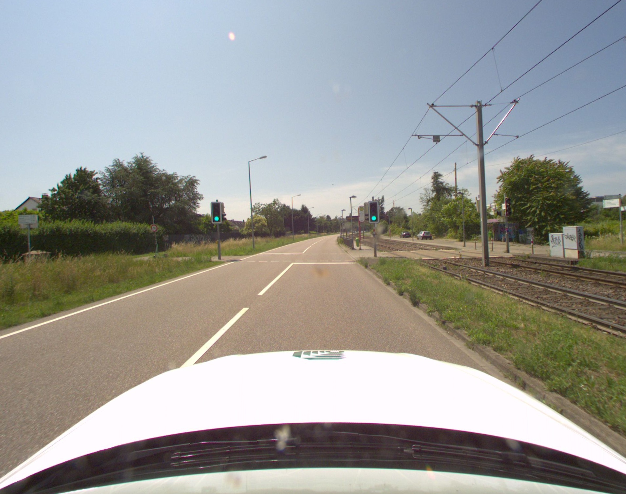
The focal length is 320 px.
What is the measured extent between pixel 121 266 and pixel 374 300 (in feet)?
29.7

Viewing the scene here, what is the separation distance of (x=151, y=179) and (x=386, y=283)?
3849cm

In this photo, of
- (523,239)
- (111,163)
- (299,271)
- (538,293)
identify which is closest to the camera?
(538,293)

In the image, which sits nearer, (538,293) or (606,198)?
(538,293)

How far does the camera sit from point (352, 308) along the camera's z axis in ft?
21.1

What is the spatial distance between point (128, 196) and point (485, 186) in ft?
124

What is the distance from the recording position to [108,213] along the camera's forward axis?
36.1 meters

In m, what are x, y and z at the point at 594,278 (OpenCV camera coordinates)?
(8.58, 0.95, 9.68)

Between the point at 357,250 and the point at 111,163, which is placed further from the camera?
the point at 111,163

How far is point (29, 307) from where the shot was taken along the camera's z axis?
707 centimetres

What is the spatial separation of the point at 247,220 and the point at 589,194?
269ft

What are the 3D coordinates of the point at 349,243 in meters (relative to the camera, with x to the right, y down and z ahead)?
(3.39, -0.34, 29.54)

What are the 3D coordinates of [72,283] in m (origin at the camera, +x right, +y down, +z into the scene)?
(-6.73, 1.00, 8.95)

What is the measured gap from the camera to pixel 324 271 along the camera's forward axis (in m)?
12.7

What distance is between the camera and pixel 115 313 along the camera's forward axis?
6.42m

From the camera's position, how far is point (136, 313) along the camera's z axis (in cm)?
646

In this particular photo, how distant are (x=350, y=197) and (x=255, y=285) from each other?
751 inches

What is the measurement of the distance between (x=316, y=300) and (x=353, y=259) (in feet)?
38.0

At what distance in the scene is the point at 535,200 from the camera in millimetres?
27629

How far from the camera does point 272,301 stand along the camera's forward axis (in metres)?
7.23

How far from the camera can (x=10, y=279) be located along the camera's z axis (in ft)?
24.3

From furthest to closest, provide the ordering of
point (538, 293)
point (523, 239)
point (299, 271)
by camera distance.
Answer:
point (523, 239) → point (299, 271) → point (538, 293)

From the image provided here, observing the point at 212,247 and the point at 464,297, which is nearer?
the point at 464,297
